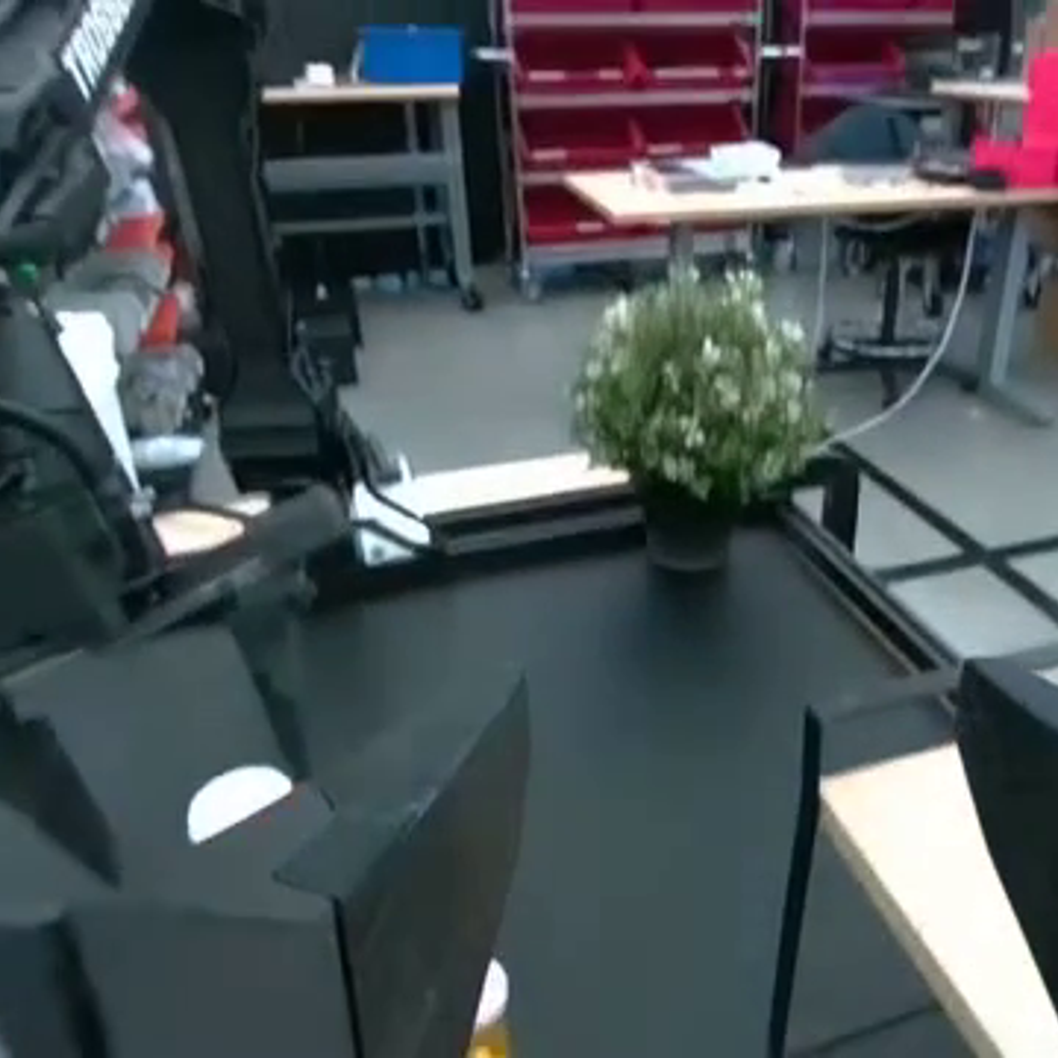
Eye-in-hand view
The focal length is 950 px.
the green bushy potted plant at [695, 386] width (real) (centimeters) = 15
